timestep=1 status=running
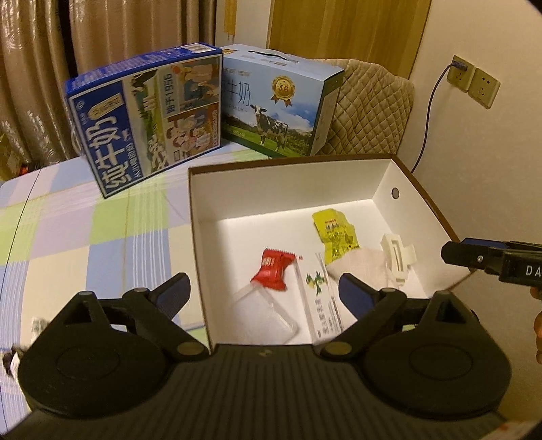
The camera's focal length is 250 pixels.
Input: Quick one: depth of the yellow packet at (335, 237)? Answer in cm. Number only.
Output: 39.1
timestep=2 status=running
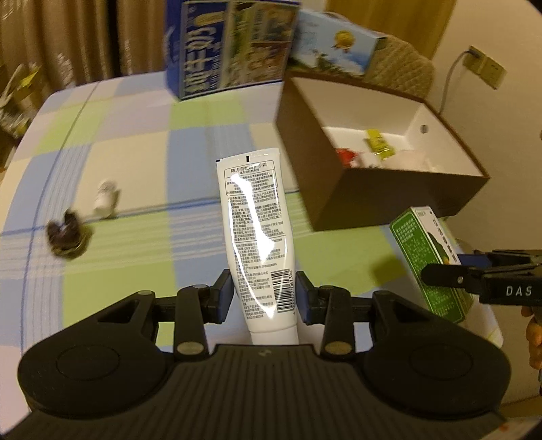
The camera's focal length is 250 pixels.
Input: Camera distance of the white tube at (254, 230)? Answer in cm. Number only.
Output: 15.2
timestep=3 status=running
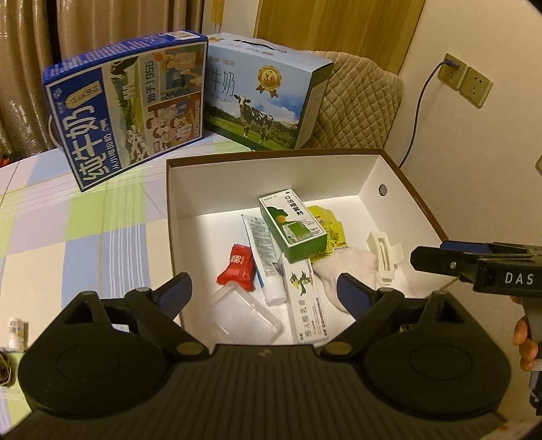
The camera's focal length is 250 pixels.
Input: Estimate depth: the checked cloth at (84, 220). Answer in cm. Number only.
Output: 34.4
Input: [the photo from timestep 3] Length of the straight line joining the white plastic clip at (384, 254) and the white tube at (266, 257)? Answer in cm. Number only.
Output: 19.1
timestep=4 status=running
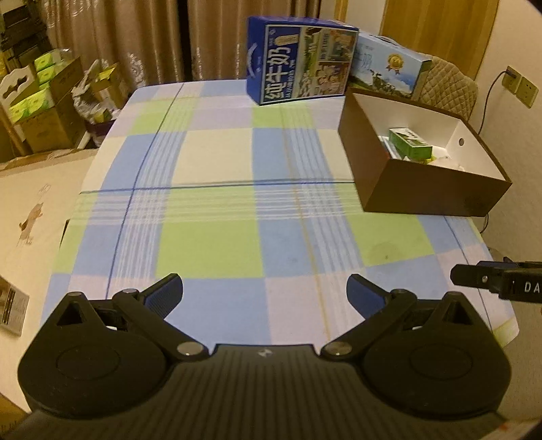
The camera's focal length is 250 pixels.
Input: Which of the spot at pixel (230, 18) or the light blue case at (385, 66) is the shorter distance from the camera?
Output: light blue case at (385, 66)
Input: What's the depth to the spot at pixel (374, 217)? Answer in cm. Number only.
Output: 40.5
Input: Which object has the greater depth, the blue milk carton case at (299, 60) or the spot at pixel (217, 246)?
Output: blue milk carton case at (299, 60)
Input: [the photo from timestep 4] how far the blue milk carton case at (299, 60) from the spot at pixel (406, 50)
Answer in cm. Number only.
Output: 31.4
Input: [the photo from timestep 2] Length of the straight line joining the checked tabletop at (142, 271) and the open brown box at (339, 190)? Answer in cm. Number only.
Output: 23.9
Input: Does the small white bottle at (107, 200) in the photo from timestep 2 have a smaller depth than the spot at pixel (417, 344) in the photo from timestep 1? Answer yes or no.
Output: No.
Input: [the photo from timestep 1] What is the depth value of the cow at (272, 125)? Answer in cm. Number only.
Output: 48.2
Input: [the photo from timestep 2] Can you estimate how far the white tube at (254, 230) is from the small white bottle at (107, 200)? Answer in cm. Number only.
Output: 23.8
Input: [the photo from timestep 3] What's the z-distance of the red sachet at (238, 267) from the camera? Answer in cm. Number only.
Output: 32.2
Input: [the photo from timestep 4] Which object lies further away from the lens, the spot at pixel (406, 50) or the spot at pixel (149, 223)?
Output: spot at pixel (406, 50)
